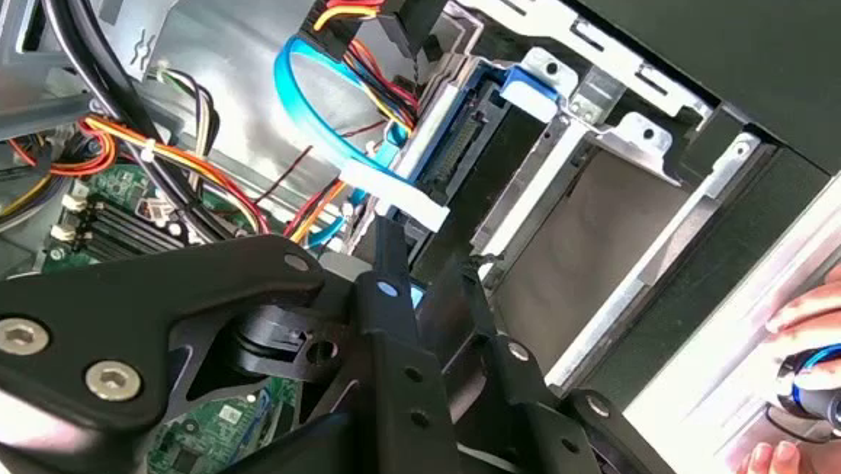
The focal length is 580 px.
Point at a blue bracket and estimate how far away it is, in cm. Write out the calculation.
Position in the image: (529, 87)
Endpoints: (506, 79), (556, 113)
Size in pixels = sqrt((556 - 506)**2 + (113 - 79)**2) = 60 px
Physical size ~ 1.7 cm
Depth = focal length * physical size / size in pixels = 580 * 1.7 / 60 = 16.4 cm
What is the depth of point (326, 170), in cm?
34.1
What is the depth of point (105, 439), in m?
0.06
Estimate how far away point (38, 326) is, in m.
0.07
